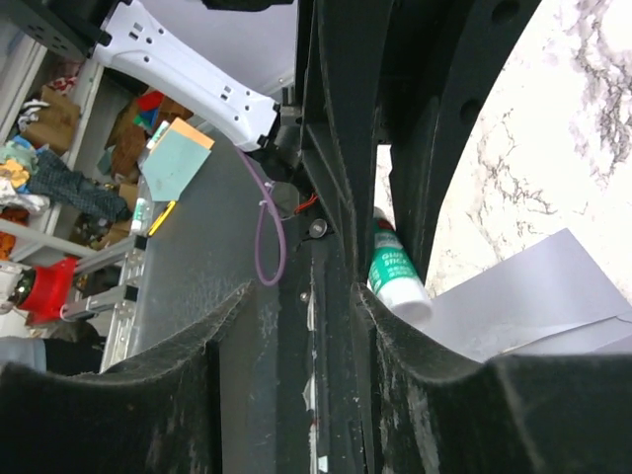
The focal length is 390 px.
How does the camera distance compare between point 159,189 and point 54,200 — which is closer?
point 159,189

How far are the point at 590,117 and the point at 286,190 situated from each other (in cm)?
42.0

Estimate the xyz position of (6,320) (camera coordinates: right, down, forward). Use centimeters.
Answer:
(-88.0, 22.7, 107.6)

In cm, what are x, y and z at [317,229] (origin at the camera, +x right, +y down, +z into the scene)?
(-0.2, -1.5, 56.9)

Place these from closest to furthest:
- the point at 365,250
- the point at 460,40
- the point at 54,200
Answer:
the point at 460,40 < the point at 365,250 < the point at 54,200

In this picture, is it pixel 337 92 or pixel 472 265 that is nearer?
pixel 337 92

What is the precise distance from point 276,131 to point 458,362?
1.460 ft

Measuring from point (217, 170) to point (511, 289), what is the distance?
23.54 inches

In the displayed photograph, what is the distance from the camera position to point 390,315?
0.351ft

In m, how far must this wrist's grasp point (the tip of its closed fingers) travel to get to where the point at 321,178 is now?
0.06

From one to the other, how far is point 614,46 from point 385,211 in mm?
311

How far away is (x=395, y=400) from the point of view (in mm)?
70

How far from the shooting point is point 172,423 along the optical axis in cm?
6.7

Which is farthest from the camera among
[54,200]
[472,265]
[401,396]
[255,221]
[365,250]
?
[54,200]

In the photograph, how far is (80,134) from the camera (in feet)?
7.12

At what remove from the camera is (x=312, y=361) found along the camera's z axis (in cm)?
49.9

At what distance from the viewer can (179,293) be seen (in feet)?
2.38

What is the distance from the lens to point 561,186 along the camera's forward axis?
0.40 meters

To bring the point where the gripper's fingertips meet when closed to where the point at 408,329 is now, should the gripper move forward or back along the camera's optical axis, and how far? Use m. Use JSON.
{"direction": "back", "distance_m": 0.052}

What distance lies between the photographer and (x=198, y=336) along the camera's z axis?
94mm

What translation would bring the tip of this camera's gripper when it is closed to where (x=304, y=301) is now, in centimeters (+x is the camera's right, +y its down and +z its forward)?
(-1.4, 6.7, 39.3)

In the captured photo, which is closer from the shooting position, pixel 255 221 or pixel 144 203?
pixel 255 221

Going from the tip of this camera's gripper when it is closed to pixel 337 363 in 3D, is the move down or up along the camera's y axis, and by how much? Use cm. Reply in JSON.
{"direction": "down", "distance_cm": 13.5}

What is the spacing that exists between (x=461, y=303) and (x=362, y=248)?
0.30 meters

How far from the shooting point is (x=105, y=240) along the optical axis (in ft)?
6.89

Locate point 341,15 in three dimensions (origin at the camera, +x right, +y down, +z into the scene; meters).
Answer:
(0.006, -0.065, 0.112)

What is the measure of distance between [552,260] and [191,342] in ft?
1.29
